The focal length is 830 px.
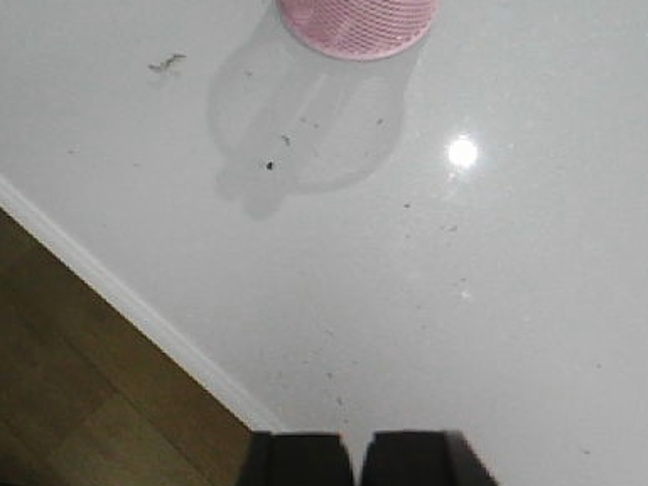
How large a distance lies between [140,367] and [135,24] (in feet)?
2.66

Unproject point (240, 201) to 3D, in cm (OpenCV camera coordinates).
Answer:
(-3.7, -1.9, 37.5)

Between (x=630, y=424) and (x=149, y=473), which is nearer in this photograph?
(x=630, y=424)

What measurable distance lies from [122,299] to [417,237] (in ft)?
0.43

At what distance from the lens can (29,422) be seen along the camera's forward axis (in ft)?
3.70

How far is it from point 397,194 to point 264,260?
0.07m

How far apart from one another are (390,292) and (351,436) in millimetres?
65

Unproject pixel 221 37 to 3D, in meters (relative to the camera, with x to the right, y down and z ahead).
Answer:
(-0.050, -0.101, 0.415)

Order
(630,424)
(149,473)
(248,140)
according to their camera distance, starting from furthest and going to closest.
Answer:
(149,473)
(248,140)
(630,424)

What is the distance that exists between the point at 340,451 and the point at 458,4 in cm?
36.0

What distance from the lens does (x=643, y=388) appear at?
0.34 metres

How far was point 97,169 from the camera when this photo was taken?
0.38 metres

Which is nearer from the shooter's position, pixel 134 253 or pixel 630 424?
pixel 630 424

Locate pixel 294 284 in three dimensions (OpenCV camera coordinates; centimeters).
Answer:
(-1.3, 1.8, 35.8)

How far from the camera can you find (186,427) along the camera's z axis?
1.12 metres

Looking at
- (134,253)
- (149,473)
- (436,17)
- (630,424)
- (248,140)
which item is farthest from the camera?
(149,473)

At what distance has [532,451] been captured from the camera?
12.92 inches

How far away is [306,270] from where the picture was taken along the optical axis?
0.36 metres

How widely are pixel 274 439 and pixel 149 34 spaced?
0.34 meters

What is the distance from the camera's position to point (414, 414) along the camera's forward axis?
33.4 cm

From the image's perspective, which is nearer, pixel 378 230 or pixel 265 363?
pixel 265 363

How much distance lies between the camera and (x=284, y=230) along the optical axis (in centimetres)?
36.9

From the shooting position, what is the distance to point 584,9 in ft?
1.40
